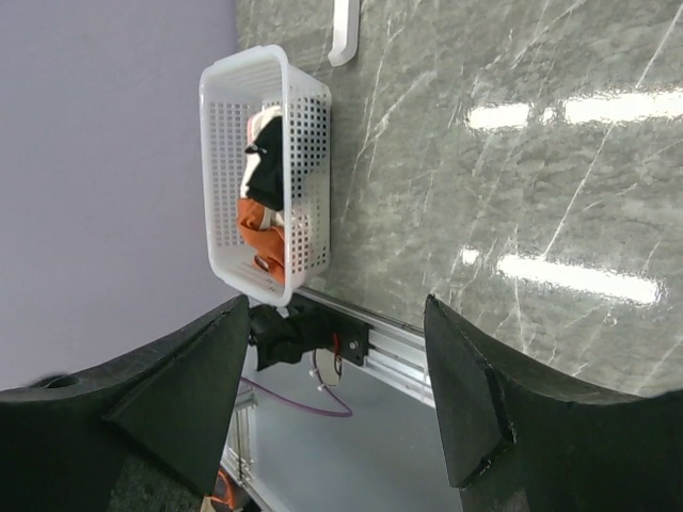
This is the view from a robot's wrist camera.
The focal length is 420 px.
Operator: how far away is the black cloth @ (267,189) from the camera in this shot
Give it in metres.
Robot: roughly 0.574 m
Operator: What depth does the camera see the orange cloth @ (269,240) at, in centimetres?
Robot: roughly 60.6 cm
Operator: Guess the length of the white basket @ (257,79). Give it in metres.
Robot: roughly 0.353 m
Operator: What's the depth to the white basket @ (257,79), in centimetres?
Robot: roughly 64.2 cm
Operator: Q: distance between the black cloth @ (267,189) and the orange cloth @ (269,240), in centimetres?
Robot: roughly 7.6 cm
